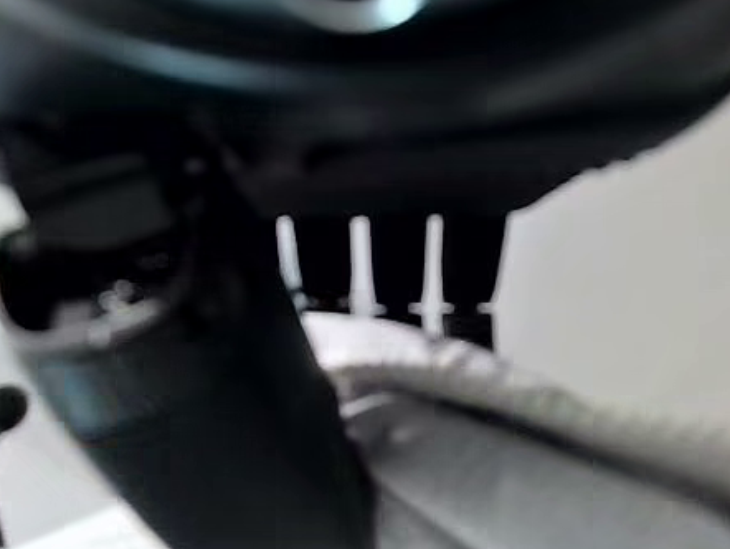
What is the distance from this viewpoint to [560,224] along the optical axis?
50.3cm

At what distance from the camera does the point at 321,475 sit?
0.08m

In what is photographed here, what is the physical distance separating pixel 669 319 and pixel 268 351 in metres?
0.51

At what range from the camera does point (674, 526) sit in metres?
0.09

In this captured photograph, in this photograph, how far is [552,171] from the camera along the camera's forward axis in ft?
0.25

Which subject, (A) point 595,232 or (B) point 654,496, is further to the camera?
(A) point 595,232

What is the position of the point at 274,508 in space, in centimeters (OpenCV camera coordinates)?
(-1.4, 3.7, 7.7)

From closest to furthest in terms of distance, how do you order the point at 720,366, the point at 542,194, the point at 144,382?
1. the point at 144,382
2. the point at 542,194
3. the point at 720,366

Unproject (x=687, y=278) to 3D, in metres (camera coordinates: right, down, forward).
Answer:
(0.303, 0.004, 0.461)

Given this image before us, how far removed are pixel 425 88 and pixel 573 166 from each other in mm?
30

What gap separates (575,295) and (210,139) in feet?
1.63

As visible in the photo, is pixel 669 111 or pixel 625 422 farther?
pixel 625 422

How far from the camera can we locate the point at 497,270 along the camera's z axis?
4.95 inches

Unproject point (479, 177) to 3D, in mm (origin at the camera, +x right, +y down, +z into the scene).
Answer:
(17, -14, 74)

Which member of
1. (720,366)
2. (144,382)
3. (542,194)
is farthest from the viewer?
(720,366)

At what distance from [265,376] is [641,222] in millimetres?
497

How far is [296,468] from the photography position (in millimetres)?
75

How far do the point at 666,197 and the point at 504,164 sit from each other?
0.48 metres

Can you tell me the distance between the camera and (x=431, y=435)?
10.5 centimetres

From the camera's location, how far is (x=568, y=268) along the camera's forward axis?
50.1 cm

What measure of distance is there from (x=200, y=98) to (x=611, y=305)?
50.7 centimetres

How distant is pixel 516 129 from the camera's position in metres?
0.07

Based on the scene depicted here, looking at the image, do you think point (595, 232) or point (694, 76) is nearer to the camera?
point (694, 76)
